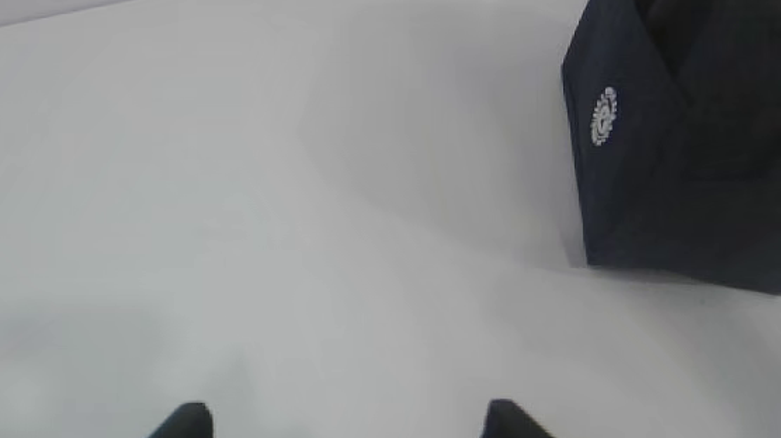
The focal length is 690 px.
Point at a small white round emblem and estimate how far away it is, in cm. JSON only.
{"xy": [604, 115], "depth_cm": 43.2}
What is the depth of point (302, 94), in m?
0.580
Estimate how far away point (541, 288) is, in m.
0.447
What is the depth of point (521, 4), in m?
0.632
